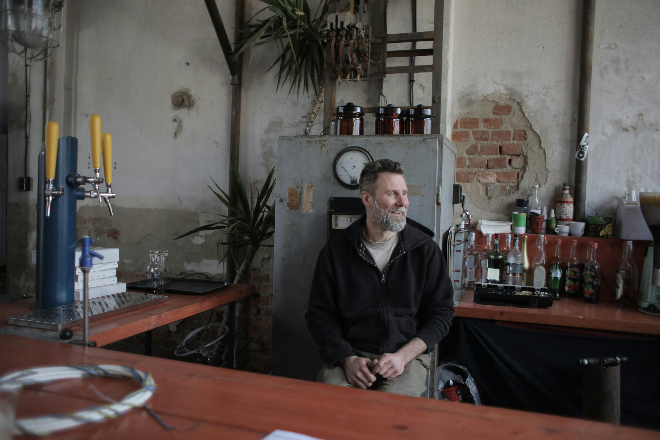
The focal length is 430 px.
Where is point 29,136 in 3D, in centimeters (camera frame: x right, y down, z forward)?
(-272, -76, 394)

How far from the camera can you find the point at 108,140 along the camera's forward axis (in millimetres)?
1499

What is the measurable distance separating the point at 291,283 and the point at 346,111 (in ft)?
3.11

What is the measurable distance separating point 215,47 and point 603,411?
3352mm

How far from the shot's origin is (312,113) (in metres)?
2.88

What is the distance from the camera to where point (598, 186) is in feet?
8.89

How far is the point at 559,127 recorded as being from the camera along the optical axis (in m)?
2.77

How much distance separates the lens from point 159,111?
3551 millimetres

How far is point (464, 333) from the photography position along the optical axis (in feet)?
7.27

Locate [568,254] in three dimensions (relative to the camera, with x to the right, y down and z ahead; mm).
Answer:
(1448, 212, 2643)

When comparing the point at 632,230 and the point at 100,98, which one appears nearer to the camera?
the point at 632,230

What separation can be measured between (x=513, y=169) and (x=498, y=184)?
132mm

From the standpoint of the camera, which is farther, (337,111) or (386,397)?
(337,111)

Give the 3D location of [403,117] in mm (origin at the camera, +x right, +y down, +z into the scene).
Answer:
(388, -547, 2309)

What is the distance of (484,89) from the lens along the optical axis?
2898mm

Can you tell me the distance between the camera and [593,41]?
8.84 feet

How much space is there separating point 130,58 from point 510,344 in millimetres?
3547

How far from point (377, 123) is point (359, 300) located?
960 mm

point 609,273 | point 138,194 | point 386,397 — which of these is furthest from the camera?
point 138,194

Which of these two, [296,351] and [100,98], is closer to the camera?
[296,351]

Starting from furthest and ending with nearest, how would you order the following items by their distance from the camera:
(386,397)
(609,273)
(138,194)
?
(138,194), (609,273), (386,397)

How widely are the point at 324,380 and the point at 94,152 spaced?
1.19 m

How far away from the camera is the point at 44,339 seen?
53.5 inches
